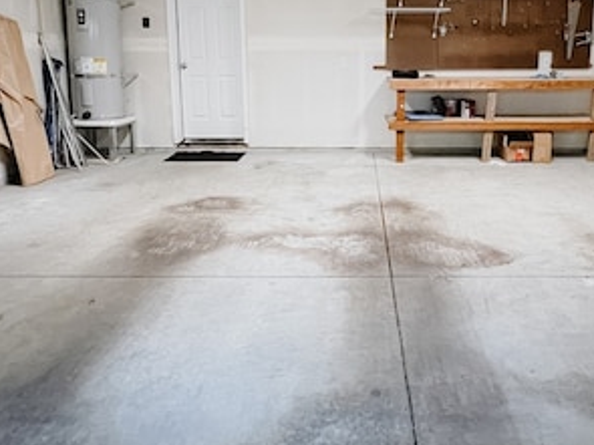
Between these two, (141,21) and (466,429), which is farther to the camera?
(141,21)

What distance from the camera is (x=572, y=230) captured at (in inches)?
141

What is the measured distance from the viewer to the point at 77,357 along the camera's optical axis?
2294 millimetres

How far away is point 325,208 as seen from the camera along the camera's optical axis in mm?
4149

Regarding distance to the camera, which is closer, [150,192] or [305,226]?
[305,226]

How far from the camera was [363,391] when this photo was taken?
203cm

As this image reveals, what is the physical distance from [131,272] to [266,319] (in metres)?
0.94

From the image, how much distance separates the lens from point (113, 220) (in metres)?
3.95

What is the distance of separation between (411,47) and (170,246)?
155 inches

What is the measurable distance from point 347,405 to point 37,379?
3.77 ft

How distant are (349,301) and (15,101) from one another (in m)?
3.76

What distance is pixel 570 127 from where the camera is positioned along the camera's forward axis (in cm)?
547

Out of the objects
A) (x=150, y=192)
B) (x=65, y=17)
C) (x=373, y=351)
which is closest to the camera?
(x=373, y=351)

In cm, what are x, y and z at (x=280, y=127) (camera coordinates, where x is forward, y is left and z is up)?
(643, 19, 117)

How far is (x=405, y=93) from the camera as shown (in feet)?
20.0

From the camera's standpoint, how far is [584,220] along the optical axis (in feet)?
12.4

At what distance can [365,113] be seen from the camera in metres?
6.29

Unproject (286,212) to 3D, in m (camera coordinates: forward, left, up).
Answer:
(4.07, 0.07, 0.11)

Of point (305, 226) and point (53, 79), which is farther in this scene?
point (53, 79)

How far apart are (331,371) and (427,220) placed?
6.39 ft

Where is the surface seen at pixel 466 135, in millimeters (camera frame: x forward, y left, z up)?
(6241, -2005, 1052)

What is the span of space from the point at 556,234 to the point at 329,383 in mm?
2170

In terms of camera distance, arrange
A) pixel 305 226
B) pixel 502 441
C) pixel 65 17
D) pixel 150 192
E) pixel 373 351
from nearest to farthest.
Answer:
pixel 502 441, pixel 373 351, pixel 305 226, pixel 150 192, pixel 65 17
